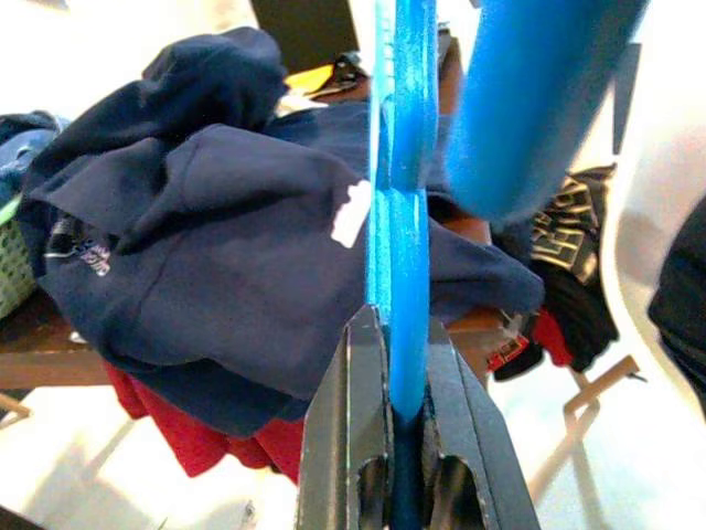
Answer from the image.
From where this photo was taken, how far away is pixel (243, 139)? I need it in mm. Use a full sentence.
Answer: Pixel (243, 139) appears at a camera distance of 303 mm.
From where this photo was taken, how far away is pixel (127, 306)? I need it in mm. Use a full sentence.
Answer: Pixel (127, 306) appears at a camera distance of 275 mm.
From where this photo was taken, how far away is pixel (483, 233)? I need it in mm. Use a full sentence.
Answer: Pixel (483, 233) appears at a camera distance of 299 mm.
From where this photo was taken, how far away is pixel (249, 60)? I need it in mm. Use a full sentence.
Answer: Pixel (249, 60) appears at a camera distance of 358 mm.
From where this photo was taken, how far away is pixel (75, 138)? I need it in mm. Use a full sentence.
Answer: Pixel (75, 138) appears at a camera distance of 327 mm.
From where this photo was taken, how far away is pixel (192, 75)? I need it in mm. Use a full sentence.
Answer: Pixel (192, 75) appears at a camera distance of 333 mm.
